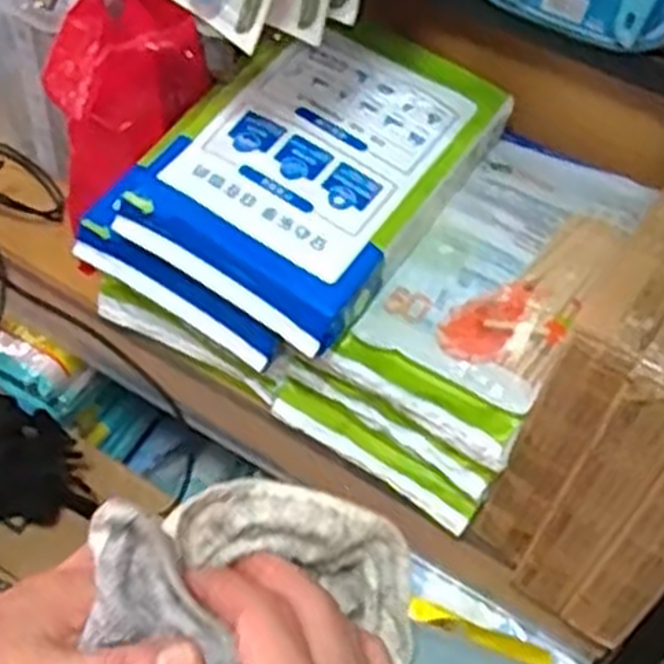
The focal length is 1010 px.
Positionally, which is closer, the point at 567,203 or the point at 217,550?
the point at 217,550

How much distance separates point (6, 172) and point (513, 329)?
58.9 cm

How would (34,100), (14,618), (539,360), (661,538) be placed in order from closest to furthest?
(14,618) < (661,538) < (539,360) < (34,100)

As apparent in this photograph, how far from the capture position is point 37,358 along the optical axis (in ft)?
3.512

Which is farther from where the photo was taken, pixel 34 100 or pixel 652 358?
pixel 34 100

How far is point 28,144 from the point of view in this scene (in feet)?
3.592

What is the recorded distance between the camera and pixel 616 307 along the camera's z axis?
2.224ft

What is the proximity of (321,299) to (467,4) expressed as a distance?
12.12 inches

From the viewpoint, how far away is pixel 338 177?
0.826 m

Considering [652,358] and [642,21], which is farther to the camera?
[642,21]

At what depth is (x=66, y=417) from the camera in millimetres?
1128

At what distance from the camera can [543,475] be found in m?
0.790

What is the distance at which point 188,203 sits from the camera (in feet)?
2.634

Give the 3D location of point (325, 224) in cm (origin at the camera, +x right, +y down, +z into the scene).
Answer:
(-0.6, -8.5, 80.0)

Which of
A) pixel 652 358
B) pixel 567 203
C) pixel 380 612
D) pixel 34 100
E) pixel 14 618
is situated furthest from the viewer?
pixel 34 100

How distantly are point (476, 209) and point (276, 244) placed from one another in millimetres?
204

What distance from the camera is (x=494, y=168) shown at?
36.42 inches

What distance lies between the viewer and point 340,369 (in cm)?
82.6

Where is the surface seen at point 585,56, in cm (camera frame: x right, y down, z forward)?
(21.6, -23.7, 88.9)

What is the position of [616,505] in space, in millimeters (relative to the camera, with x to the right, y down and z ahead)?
(198, 121, 732)

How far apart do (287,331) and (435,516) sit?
0.739 ft

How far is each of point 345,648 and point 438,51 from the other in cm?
68.0

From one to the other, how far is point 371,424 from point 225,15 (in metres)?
0.365
